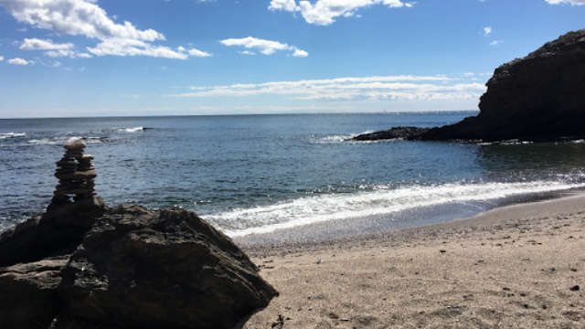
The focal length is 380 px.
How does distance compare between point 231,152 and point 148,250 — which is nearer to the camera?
point 148,250

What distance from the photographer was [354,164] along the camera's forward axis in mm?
27359

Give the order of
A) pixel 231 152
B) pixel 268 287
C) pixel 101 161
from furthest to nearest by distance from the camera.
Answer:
pixel 231 152 → pixel 101 161 → pixel 268 287

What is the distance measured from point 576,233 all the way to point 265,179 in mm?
14823

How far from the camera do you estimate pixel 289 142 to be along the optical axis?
2037 inches

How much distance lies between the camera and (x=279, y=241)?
10141mm

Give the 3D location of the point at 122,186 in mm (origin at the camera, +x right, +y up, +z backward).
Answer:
(-8697, -1149, -19500)

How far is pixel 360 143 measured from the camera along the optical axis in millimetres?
47812

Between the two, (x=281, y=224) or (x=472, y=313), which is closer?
(x=472, y=313)

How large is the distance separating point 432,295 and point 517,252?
2.80 metres

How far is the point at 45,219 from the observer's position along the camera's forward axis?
20.7ft

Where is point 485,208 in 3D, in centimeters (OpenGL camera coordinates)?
(670, -154, -1317)

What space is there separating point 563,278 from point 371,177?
15722mm

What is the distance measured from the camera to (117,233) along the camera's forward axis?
4938mm

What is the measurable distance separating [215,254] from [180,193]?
13226mm

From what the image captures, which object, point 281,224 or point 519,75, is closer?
point 281,224

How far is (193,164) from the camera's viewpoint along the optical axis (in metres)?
28.7

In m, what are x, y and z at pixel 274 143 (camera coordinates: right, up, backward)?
(-2.29, 2.64, -48.75)

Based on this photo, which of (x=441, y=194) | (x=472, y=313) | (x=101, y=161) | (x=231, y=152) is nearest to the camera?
(x=472, y=313)

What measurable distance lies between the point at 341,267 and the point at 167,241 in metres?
3.09

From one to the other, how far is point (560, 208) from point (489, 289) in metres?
9.72

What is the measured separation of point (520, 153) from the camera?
102 feet

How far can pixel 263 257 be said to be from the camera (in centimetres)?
840
